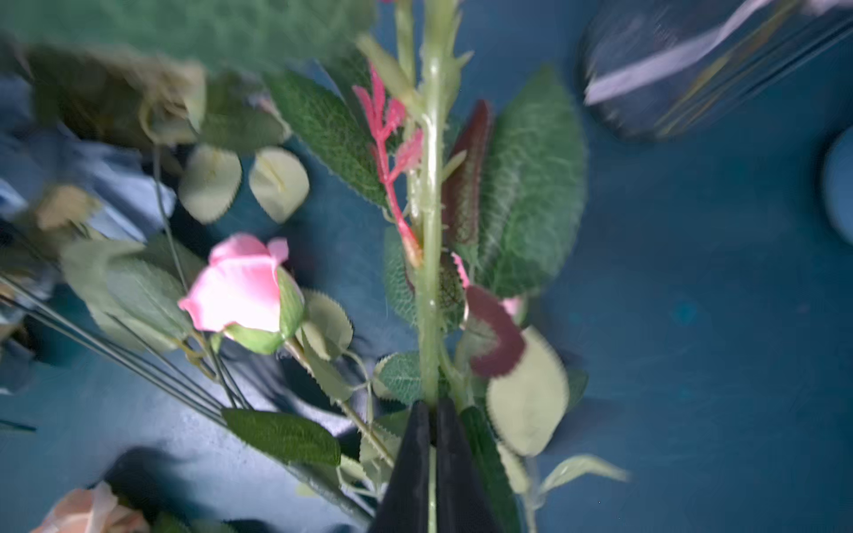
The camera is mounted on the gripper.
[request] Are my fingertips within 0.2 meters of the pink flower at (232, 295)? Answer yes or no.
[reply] Yes
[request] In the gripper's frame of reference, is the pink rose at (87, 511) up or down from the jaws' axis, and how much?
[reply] Down: 103 millimeters
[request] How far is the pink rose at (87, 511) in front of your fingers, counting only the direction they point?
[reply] Roughly 23 millimeters
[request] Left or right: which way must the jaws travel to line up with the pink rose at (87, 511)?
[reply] Left
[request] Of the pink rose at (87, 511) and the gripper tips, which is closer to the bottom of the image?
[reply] The pink rose at (87, 511)
